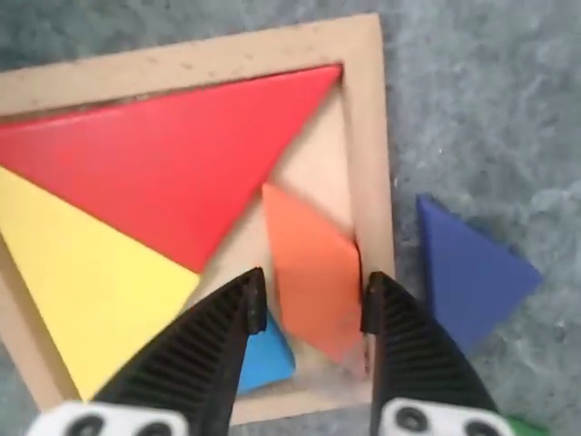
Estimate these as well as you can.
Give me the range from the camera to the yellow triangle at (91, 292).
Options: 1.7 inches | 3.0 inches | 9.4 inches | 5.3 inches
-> 5.3 inches
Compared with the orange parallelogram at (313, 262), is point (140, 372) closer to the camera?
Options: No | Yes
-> Yes
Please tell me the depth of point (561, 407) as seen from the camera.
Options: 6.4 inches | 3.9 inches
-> 6.4 inches
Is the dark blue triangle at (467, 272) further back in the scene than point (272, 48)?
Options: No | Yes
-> Yes
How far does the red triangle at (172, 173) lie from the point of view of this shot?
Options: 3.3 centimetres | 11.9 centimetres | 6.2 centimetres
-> 11.9 centimetres
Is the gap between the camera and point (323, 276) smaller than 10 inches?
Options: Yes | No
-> Yes
